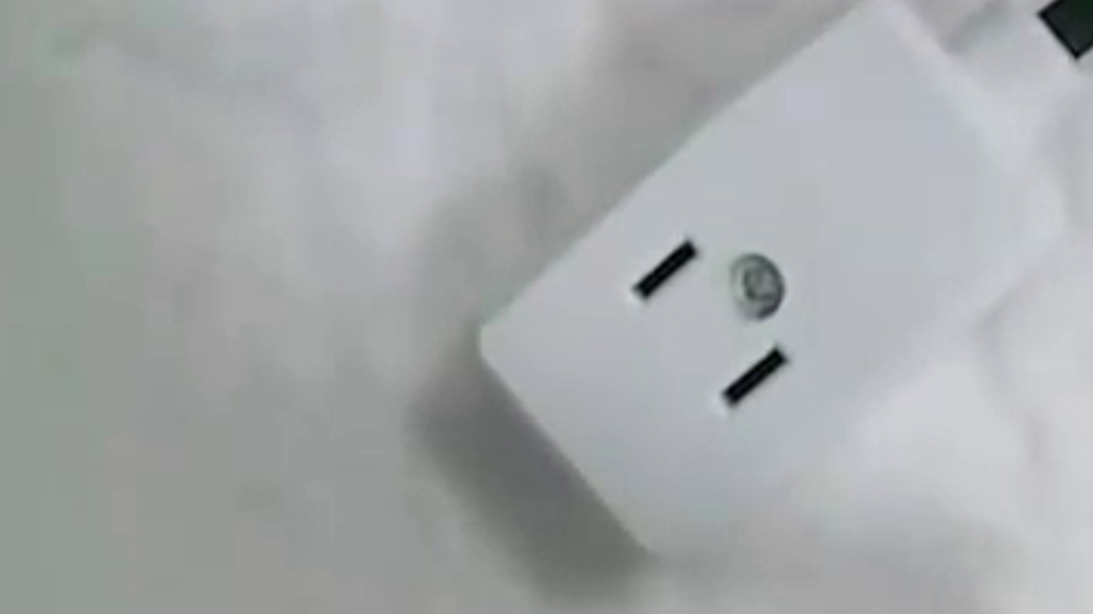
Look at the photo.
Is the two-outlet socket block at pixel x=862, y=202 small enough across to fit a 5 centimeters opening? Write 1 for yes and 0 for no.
1
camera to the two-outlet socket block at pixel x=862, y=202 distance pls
10 centimeters.
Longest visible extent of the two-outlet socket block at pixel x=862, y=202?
5 centimeters.
